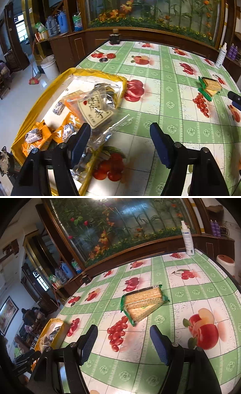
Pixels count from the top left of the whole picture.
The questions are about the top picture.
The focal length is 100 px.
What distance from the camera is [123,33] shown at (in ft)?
3.59

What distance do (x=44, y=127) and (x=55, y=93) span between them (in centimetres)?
12.8

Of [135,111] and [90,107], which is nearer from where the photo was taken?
[90,107]

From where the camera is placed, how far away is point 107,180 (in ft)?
0.45

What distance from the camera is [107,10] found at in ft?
3.10

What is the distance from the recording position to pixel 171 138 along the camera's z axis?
8.1cm

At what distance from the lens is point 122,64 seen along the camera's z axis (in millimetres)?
378

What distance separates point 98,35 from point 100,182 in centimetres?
143.0

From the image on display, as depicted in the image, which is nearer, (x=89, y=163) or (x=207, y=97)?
(x=89, y=163)

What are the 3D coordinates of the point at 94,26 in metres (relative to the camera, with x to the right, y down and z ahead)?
(-0.344, -0.943, 1.123)

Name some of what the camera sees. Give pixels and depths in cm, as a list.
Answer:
- tray (40, 97): 20.6 cm

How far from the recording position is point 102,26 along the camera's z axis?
3.611ft

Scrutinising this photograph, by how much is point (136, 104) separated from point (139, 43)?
45.6cm

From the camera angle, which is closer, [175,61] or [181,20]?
[175,61]

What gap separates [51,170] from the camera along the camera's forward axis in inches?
5.27

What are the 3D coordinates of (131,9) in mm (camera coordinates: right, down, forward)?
(129, -1024, 891)

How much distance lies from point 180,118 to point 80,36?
1470 millimetres

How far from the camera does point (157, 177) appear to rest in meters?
0.14
